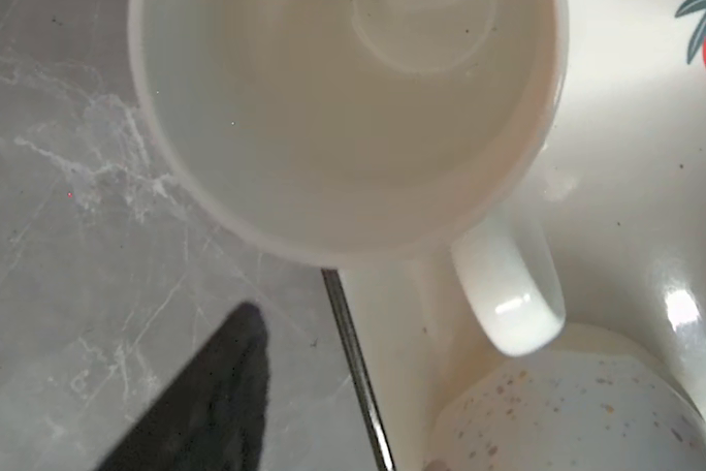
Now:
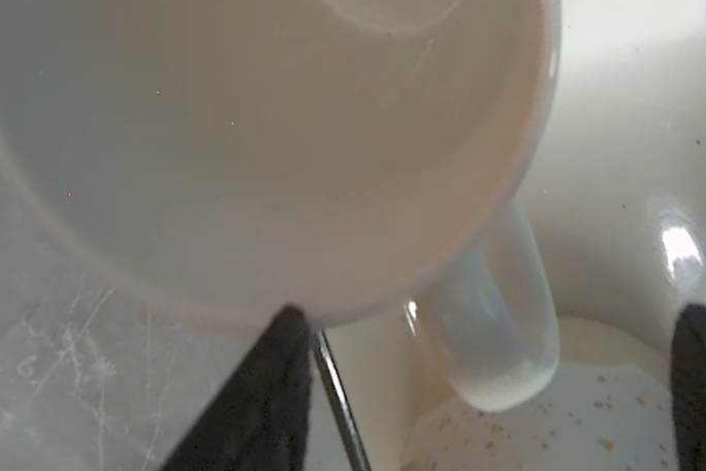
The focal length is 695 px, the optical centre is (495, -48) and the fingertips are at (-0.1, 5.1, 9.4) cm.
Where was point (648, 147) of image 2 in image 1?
[639, 171]
